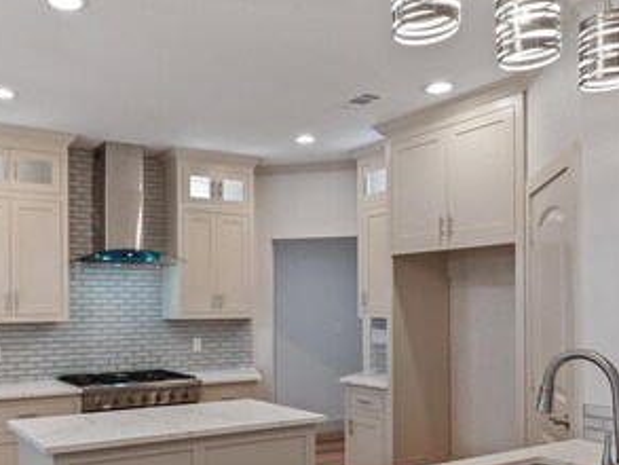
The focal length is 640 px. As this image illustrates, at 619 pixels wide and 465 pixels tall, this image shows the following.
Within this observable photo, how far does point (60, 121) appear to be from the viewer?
13.8 ft

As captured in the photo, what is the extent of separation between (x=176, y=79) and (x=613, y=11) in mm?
2214

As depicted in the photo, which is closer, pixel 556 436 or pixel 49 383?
pixel 556 436

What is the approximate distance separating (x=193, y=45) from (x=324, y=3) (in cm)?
69

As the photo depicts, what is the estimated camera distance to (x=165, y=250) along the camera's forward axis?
5175 millimetres

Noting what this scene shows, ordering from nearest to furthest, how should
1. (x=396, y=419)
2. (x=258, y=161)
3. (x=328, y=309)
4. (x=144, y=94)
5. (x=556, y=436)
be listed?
(x=556, y=436), (x=144, y=94), (x=396, y=419), (x=258, y=161), (x=328, y=309)

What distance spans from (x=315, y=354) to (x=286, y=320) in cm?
50

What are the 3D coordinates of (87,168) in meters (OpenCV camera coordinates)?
(-1.78, -0.52, 4.96)

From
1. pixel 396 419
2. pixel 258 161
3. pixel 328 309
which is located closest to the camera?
pixel 396 419

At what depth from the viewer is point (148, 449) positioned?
2.61m

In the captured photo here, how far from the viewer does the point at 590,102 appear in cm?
287

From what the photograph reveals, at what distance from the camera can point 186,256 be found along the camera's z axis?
511 centimetres

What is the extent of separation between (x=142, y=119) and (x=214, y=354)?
221 cm

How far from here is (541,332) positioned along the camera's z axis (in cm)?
336

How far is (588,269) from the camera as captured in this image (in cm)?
279

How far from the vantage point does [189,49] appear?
125 inches

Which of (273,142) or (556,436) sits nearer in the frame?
(556,436)

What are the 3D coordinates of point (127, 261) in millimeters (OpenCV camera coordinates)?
(-1448, 223, 4906)

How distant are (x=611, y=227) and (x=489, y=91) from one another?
155 centimetres

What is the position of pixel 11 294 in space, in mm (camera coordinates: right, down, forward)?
(-2087, 427, 4172)

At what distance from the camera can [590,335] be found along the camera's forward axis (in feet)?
9.00

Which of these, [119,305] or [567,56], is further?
[119,305]

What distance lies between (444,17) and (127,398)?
140 inches
